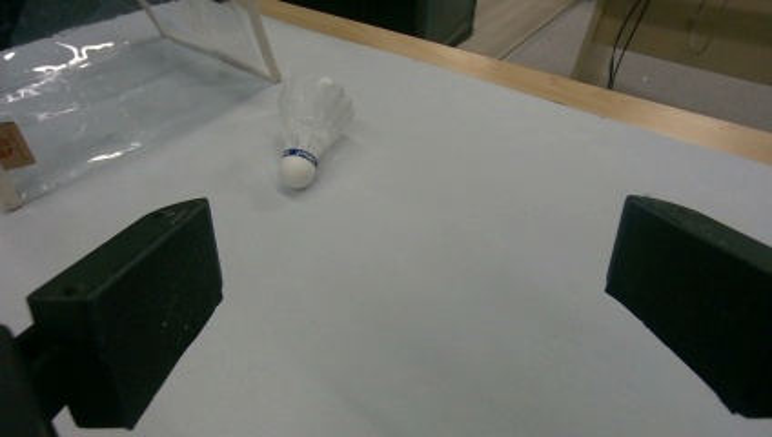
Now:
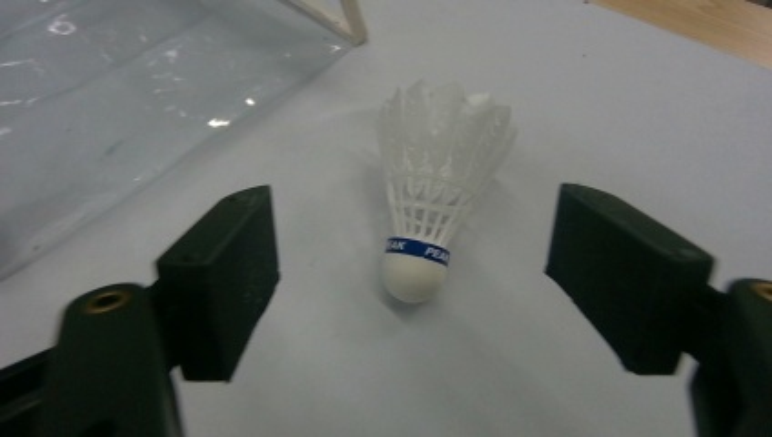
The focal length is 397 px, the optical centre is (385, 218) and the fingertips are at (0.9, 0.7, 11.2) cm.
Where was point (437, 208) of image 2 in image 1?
[307, 134]
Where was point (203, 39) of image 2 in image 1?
[172, 81]
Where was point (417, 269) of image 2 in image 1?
[297, 164]
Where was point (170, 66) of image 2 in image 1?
[149, 95]
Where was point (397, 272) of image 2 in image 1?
[288, 167]
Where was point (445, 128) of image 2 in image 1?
[307, 94]
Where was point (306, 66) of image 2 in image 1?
[241, 93]
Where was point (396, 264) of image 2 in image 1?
[286, 163]
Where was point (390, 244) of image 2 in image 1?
[284, 153]
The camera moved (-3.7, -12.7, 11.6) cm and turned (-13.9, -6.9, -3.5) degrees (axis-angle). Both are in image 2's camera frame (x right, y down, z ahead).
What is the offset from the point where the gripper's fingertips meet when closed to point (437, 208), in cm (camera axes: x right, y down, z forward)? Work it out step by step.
Match in image 1: (307, 134)
Lens distortion: small
Corrected for the turn = (307, 134) rotated by (13.9, 6.9, 3.5) degrees = (360, 24)
Disparity in y = 24 - 208 = -184 px
Pixels from centre = 24 - 218 = -194 px
Depth = (focal length * move down - pixels from centre * move ahead) / disparity = (397 * (-12.7) - (-194) * 11.6) / (-184) = (-5041.9 - (-2250.4)) / (-184) = -2791.5 / (-184) = 15.2 cm
Right of the camera = (x - centre x) * depth / focal length = (437 - 385) * 15.2 / 397 = 2.0 cm
Down from the camera = (y - centre y) * depth / focal length = (208 - 218) * 15.2 / 397 = -0.4 cm
Offset = (right, down, depth) - fingertips = (2.0, -0.4, 15.2) - (0.9, 0.7, 11.2) = (1.1, -1.1, 4.0) cm
Between the fingers? no
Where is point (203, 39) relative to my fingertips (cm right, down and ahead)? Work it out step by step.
Match in image 1: (172, 81)
Lens distortion: small
Corrected for the turn = (172, 81) rotated by (13.9, 6.9, 3.5) degrees = (220, -40)
Disparity in y = -40 - 39 = -79 px
Pixels from centre = -40 - 218 = -258 px
Depth = (focal length * move down - pixels from centre * move ahead) / disparity = (397 * (-12.7) - (-258) * 11.6) / (-79) = (-5041.9 - (-2992.8)) / (-79) = -2049.1 / (-79) = 25.9 cm
Right of the camera: about -12.0 cm
Down from the camera: about -11.8 cm
Offset = (right, down, depth) - fingertips = (-12.0, -11.8, 25.9) - (0.9, 0.7, 11.2) = (-12.9, -12.5, 14.7) cm
Between the fingers? no
